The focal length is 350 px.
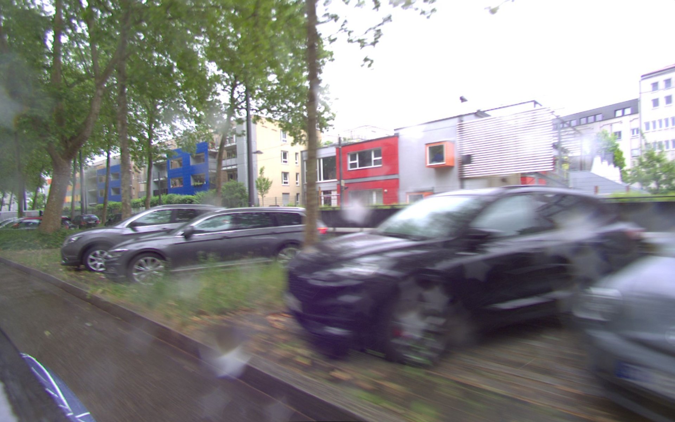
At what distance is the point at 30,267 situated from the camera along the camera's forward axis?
30.1 ft

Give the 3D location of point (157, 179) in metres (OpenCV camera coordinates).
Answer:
(-27.74, -4.66, 55.77)

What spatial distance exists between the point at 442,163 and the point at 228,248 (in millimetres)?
21893

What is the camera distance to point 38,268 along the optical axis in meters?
8.62

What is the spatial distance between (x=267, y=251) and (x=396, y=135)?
24234 millimetres

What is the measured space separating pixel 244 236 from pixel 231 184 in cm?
3106

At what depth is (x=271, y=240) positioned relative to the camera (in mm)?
7391

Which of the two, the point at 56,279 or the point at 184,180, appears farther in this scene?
the point at 184,180

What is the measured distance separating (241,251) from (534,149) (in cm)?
2172

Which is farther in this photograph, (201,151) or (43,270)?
(201,151)

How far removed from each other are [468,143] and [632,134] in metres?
60.5

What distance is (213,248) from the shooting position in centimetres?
570

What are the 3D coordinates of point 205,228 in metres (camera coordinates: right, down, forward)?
(-2.54, 0.37, 7.03)

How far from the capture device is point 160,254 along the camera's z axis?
678 centimetres

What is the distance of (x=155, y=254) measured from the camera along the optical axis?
6.71 m

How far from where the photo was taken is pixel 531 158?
22.6 metres

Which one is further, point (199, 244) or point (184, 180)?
point (184, 180)

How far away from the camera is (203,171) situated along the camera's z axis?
154 feet

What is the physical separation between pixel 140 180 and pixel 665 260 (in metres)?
73.2

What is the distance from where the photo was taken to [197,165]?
48069mm

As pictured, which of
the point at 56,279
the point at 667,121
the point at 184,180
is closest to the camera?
the point at 56,279

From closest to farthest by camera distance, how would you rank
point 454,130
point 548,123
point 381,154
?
point 548,123, point 454,130, point 381,154

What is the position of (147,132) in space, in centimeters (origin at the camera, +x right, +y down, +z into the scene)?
(-1504, -609, 2853)
